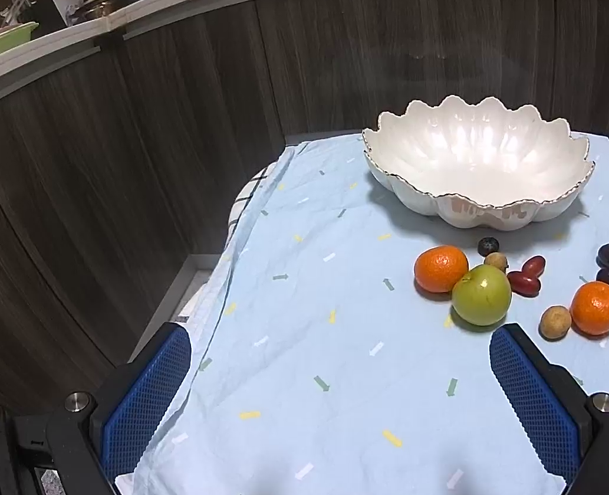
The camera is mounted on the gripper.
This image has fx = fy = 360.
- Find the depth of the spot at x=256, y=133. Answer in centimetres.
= 78.1
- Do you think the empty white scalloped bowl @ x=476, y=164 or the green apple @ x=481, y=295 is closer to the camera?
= green apple
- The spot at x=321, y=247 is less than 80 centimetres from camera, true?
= Yes
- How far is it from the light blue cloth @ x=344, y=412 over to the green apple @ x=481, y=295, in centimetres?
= 13.1
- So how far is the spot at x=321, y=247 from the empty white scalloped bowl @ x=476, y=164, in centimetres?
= 25.7
